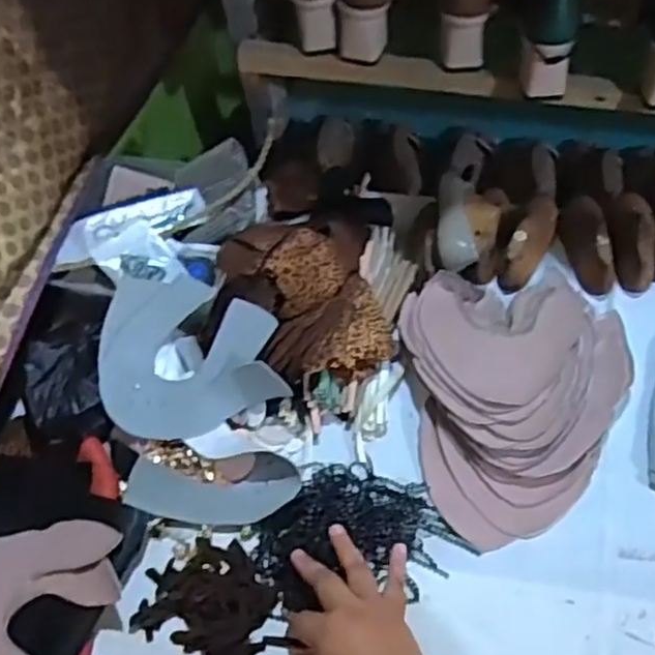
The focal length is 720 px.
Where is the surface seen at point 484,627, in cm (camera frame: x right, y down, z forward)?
(13.9, 26.5, 60.3)

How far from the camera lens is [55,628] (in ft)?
2.046

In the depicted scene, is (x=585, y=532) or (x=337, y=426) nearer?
(x=585, y=532)

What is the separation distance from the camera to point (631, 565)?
616mm

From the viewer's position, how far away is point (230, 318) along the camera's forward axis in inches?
28.50

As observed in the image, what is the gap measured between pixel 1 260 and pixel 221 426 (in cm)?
26.6

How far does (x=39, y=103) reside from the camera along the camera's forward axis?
807 millimetres

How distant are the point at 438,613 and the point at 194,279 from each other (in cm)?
43.2

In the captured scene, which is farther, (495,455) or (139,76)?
(139,76)

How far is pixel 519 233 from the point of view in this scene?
2.571ft

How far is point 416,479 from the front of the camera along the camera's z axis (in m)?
0.688

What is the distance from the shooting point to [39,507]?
70.1cm

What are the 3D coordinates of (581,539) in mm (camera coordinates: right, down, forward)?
(234, 196, 632)

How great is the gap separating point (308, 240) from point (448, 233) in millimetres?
149

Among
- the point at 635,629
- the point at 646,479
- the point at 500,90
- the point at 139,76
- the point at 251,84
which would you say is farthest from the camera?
the point at 139,76

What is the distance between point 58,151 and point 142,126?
0.335 m

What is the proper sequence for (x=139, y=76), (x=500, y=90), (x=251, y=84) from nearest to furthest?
(x=500, y=90) → (x=251, y=84) → (x=139, y=76)

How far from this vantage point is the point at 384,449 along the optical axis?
2.333 ft

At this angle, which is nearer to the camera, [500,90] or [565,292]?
[565,292]

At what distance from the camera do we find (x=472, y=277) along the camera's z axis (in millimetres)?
812

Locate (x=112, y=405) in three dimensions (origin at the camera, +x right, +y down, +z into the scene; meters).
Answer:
(-0.202, 0.075, 0.694)

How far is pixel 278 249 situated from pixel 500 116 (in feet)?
1.743

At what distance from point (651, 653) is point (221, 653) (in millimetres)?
369
